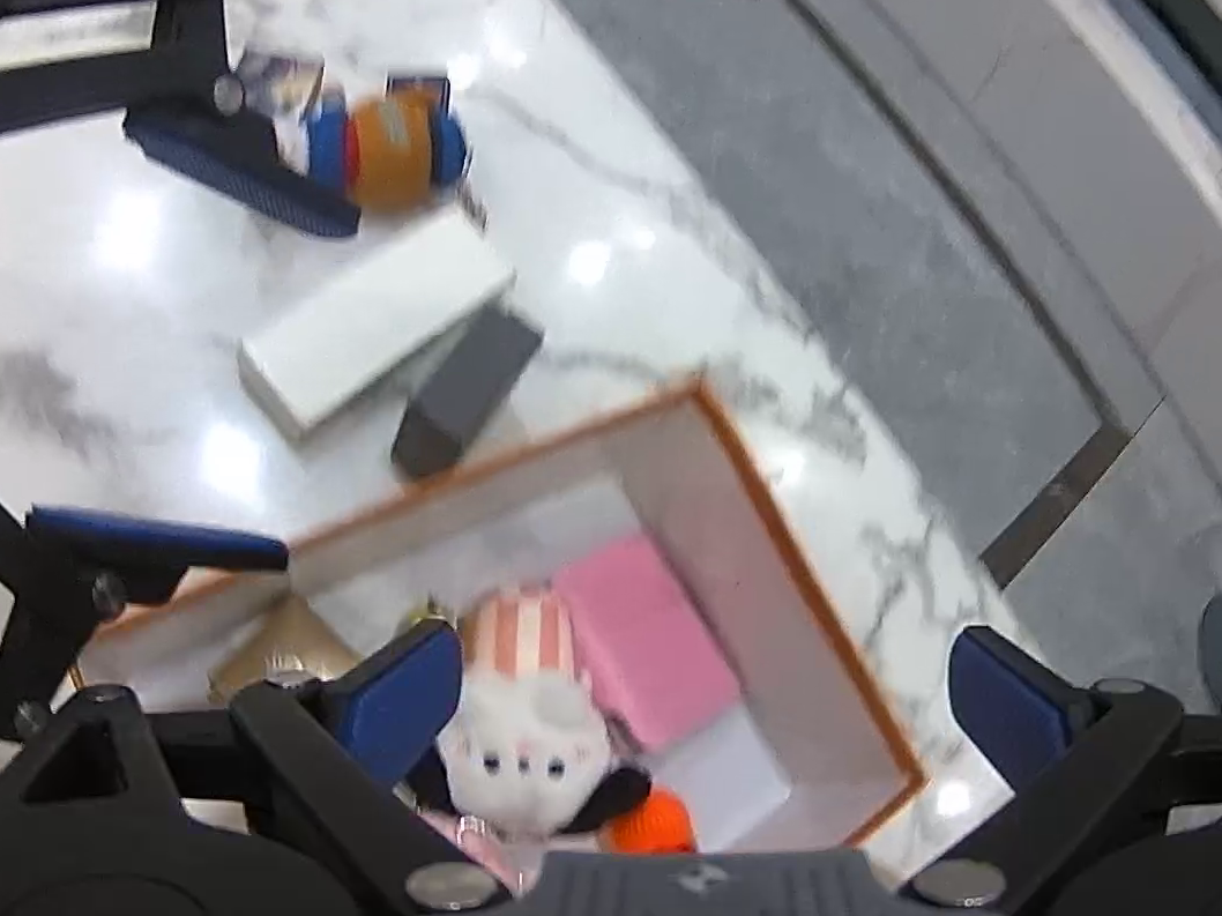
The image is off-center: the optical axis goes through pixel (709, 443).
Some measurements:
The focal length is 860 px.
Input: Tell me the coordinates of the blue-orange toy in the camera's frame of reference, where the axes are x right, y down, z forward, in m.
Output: (-0.171, -0.161, 0.444)
